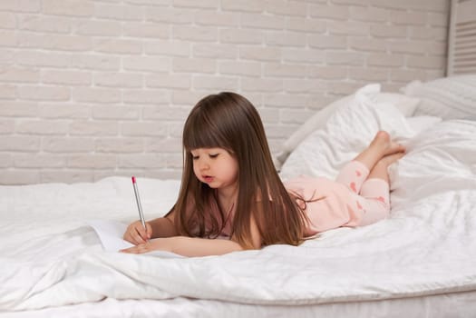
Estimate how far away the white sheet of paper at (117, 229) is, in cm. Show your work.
Endpoints: (90, 224), (183, 257)
Real span ≈ 21.7 cm
Span in pixels = √((183 − 90)² + (257 − 224)²) = 99 px
Focal length ≈ 620 px
Depth = focal length × real span / span in pixels = 620 × 21.7 / 99 = 135.9 cm
